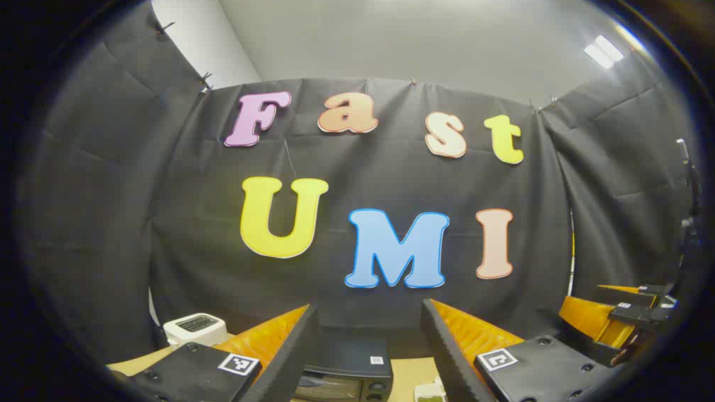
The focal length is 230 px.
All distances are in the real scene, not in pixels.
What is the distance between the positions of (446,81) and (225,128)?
2432 mm

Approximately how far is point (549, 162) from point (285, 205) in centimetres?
120.9

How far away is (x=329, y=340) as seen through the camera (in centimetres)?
54.8

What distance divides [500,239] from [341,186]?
67.8 centimetres

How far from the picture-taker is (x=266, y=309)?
730 mm

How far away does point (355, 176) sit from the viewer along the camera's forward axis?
0.836m

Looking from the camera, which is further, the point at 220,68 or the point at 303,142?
the point at 220,68

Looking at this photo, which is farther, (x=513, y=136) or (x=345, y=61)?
(x=345, y=61)

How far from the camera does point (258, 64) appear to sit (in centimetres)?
210.5

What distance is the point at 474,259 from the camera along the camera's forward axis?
0.760 metres

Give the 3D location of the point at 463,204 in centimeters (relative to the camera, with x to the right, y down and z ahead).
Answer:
(41.0, 1.4, 81.1)

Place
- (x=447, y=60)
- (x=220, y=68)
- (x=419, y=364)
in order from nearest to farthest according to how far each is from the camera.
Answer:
(x=419, y=364) → (x=220, y=68) → (x=447, y=60)

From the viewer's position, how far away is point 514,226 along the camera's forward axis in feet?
2.563

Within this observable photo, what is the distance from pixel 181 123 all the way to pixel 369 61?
211.9 cm

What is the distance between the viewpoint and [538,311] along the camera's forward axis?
2.162 feet

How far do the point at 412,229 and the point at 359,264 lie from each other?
0.782 feet

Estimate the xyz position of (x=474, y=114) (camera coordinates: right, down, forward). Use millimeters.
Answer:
(544, -463, 887)

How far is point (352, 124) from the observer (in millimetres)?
878

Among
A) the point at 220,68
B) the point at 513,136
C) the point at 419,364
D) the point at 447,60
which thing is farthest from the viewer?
the point at 447,60

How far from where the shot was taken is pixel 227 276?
2.477ft

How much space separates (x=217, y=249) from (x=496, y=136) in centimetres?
132.7

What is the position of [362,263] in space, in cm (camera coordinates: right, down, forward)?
(1.5, 25.1, 76.7)

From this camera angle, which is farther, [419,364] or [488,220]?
[488,220]
